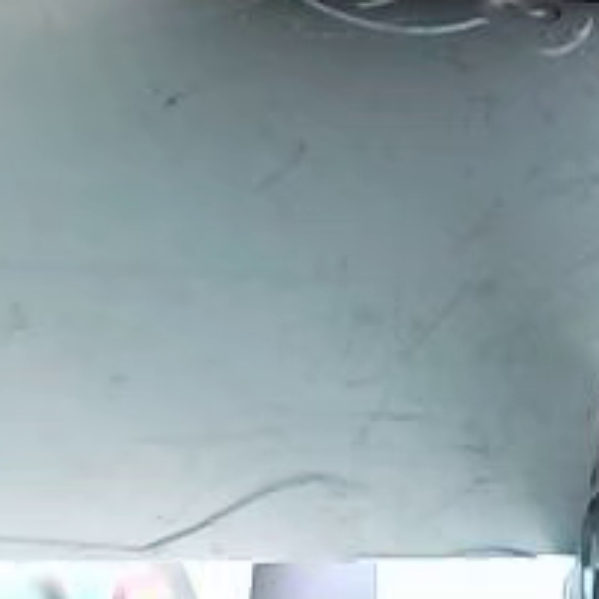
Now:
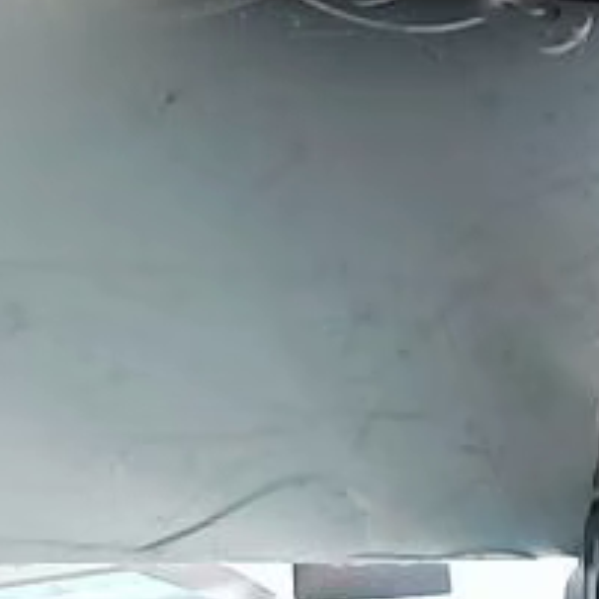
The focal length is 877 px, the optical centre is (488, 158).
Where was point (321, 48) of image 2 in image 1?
moved
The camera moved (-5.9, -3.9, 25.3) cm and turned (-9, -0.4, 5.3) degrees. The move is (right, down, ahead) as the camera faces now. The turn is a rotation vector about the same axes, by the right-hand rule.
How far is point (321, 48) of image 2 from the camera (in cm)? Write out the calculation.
Match in image 1: it moved, so can't triangulate
Estimated depth ≈ 8.8 cm
